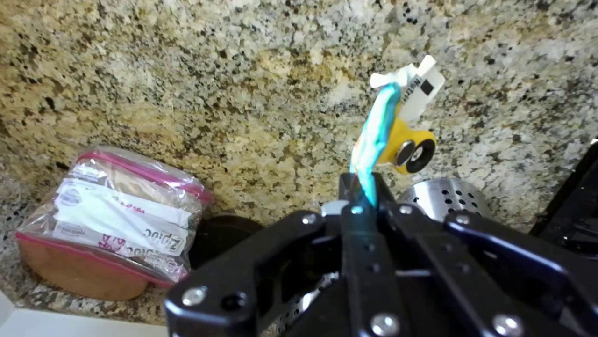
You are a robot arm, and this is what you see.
the point at (52, 84) observed depth: 399mm
the point at (44, 290) to the point at (393, 67) straight line: 624mm
less depth (the point at (44, 290) vs the point at (250, 121)): The point at (250, 121)
which farther the point at (393, 67) or the point at (17, 308): The point at (17, 308)
lens-to-point at (200, 170) distance: 462mm
the point at (271, 206) z-depth: 493mm
